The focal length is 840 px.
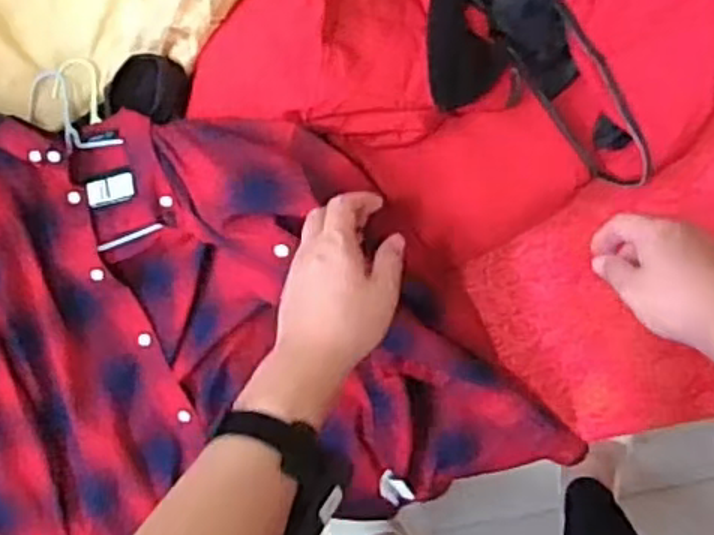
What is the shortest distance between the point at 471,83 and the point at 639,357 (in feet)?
1.098

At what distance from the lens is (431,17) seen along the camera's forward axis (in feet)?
2.596

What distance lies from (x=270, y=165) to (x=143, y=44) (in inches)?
8.91

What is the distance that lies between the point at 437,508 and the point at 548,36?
880 mm

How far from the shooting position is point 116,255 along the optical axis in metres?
0.881

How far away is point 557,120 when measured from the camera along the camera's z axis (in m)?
0.840

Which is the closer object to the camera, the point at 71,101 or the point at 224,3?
the point at 224,3

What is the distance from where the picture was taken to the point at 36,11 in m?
0.910

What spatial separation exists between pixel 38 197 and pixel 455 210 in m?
0.440

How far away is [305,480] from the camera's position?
0.540m

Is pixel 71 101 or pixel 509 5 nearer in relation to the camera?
pixel 509 5

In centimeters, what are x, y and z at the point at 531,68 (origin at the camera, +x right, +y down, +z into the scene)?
(18.0, -20.7, 86.6)

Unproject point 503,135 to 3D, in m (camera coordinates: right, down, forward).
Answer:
(0.148, -0.135, 0.852)

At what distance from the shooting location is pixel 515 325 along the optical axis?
88.9 centimetres

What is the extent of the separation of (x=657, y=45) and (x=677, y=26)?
24mm

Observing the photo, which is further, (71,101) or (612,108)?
(71,101)

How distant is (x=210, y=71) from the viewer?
2.735ft

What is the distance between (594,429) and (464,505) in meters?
0.583

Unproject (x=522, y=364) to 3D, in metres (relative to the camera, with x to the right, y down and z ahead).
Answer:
(0.173, 0.101, 0.890)

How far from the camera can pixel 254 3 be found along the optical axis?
2.548 feet

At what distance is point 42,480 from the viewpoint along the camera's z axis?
0.914m
